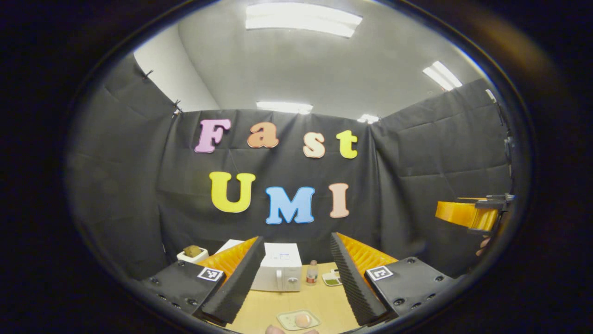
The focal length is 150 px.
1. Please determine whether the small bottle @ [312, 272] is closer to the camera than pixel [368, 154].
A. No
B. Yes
B.
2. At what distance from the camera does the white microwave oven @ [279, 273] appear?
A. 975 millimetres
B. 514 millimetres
B.
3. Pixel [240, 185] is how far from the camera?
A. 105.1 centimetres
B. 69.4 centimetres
A.
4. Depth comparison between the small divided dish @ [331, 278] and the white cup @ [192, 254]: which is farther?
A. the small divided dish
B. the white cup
A.
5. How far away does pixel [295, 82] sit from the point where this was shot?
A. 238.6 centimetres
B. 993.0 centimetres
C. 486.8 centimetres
A.
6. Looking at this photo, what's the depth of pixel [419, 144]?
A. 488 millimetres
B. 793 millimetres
B.
